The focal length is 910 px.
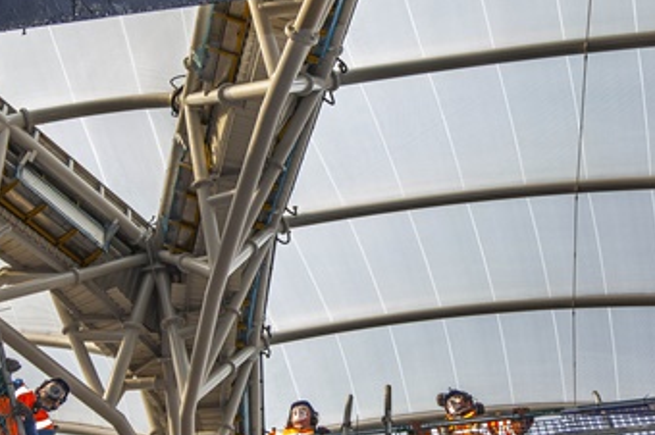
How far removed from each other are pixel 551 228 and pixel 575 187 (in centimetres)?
76

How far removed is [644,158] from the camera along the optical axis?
12.0m

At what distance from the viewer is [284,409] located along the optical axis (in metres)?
15.7

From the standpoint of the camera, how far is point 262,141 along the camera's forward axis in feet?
26.2

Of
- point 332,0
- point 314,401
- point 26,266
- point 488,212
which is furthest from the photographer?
point 314,401

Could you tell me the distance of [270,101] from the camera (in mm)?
7696

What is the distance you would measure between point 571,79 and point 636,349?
5.00 meters

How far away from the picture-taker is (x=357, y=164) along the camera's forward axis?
496 inches

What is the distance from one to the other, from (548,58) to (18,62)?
6.40 metres

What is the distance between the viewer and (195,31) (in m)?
8.69

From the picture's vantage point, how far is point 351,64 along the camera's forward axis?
11368 millimetres

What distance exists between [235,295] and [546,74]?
4.72m

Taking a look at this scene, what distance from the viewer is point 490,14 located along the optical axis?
10.8 meters

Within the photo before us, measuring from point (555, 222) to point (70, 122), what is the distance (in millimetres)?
6737

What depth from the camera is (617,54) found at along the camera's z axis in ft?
36.1

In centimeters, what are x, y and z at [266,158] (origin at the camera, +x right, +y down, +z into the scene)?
(-55, -55, 862)

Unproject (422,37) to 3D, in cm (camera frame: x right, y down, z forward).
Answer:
(118, -220, 1114)

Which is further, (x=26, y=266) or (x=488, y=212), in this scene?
(x=488, y=212)

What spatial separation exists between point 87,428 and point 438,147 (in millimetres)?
5747

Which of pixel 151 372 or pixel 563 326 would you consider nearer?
pixel 151 372

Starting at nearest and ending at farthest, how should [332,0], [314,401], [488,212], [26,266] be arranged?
[332,0] < [26,266] < [488,212] < [314,401]

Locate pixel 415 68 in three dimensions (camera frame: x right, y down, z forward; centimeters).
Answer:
(111, -187, 1139)
